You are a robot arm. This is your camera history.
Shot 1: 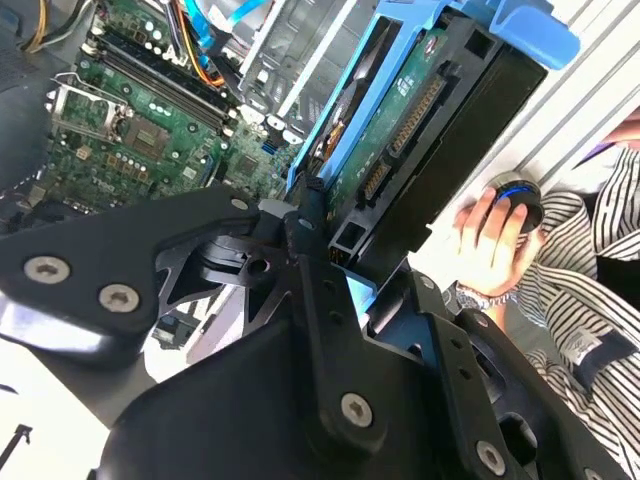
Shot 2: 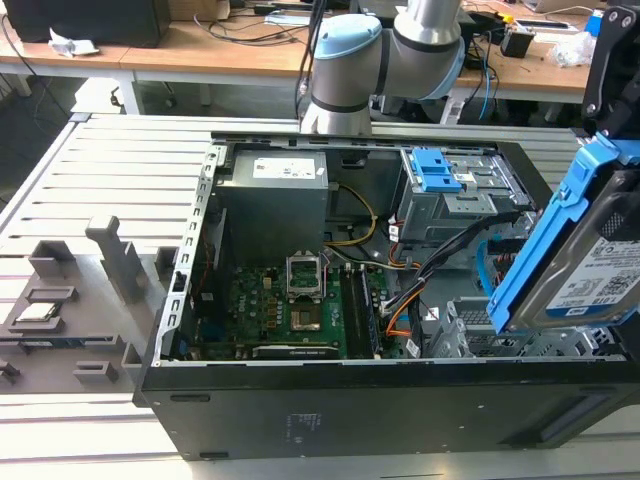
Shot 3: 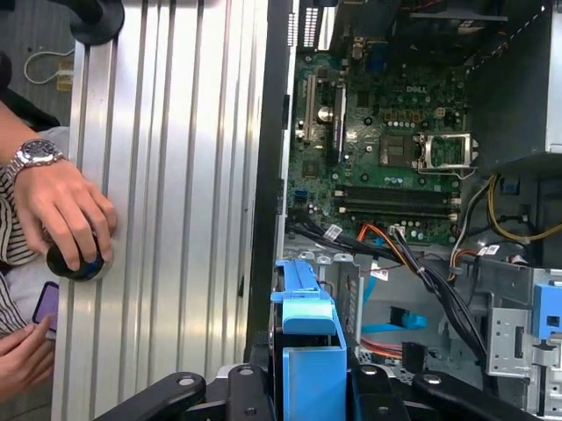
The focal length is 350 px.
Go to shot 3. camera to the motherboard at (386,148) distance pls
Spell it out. four hundred fifty-three millimetres
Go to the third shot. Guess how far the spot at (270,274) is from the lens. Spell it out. three hundred one millimetres
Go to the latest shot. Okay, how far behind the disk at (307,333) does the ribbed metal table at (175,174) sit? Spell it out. three hundred sixty-six millimetres
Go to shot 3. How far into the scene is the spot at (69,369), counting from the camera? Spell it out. four hundred eighty-five millimetres
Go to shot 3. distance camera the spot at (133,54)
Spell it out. four hundred ninety-one millimetres
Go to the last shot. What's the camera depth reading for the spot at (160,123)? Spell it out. four hundred eighty-seven millimetres
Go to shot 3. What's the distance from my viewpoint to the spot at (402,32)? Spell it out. three hundred forty-eight millimetres
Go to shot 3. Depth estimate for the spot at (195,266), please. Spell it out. four hundred seventy-nine millimetres
